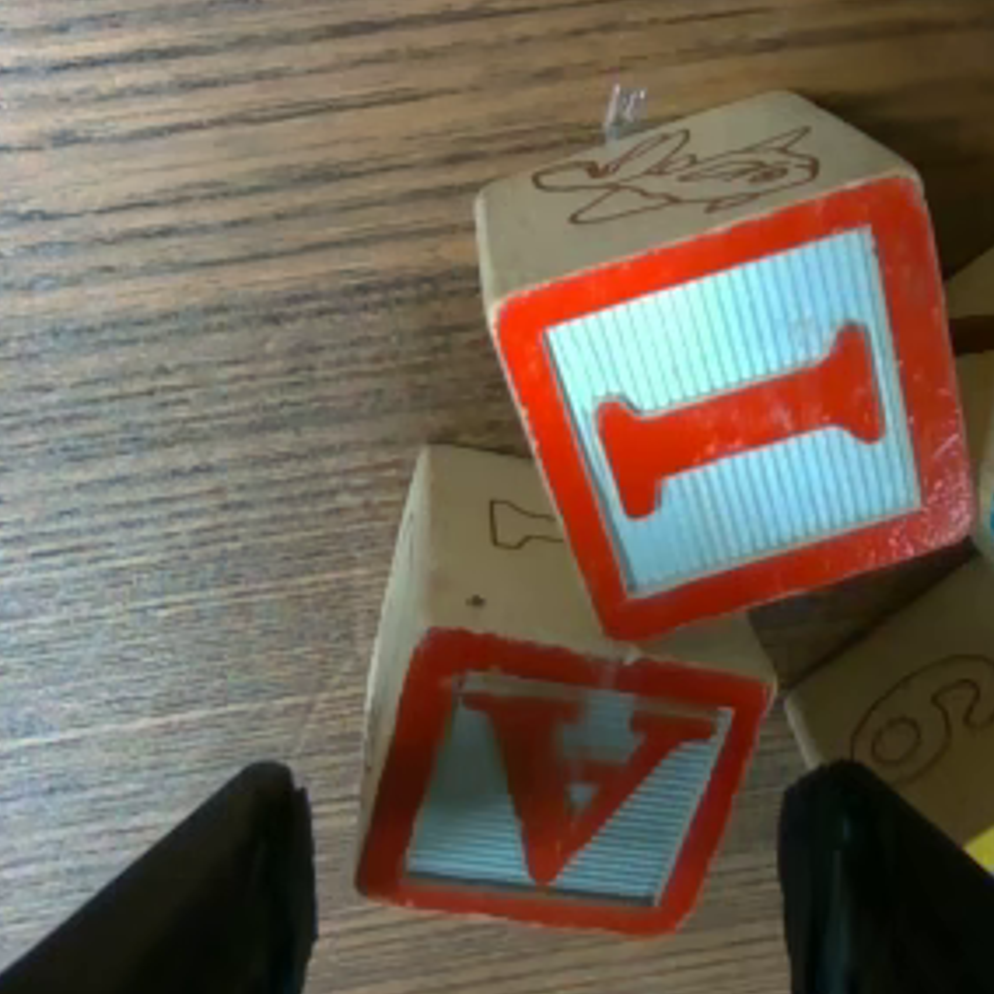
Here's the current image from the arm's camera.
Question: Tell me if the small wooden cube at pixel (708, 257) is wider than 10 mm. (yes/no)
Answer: yes

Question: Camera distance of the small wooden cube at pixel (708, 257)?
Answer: 74 mm

